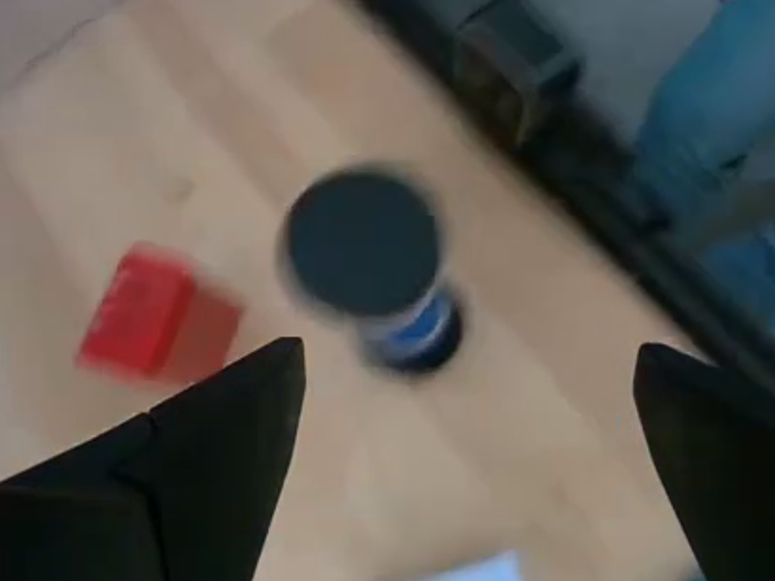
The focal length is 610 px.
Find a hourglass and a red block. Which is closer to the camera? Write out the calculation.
Hourglass: at (365, 264), depth ≈ 16.4 cm
Red block: at (155, 315), depth ≈ 21.9 cm
Depths: 16.4 < 21.9
Answer: hourglass
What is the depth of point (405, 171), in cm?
28.4
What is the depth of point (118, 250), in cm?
29.1
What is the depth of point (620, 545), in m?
0.220
